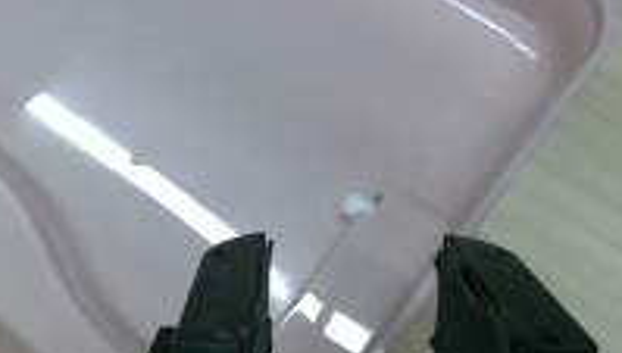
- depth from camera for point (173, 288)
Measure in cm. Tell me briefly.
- Somewhere near 18.0 cm.
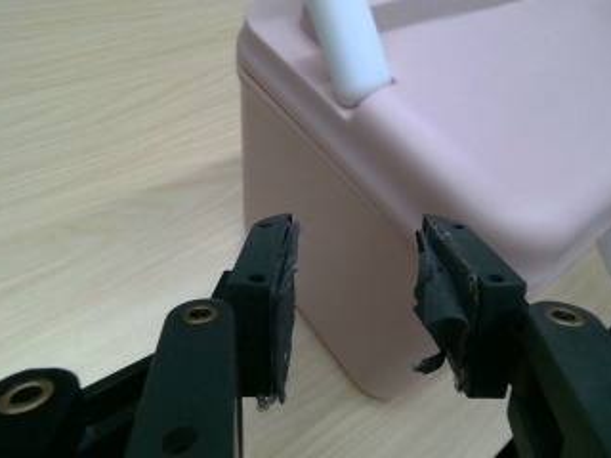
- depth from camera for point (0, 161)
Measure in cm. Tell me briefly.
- Somewhere near 29.1 cm.
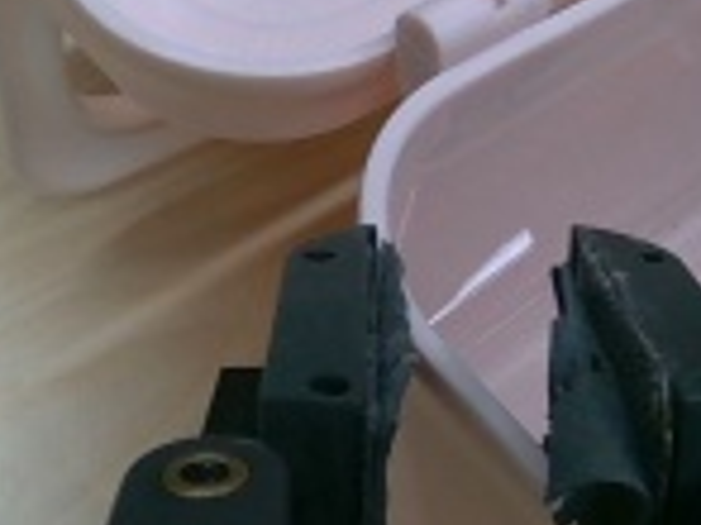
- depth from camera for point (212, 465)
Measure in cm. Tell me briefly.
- Somewhere near 7.3 cm.
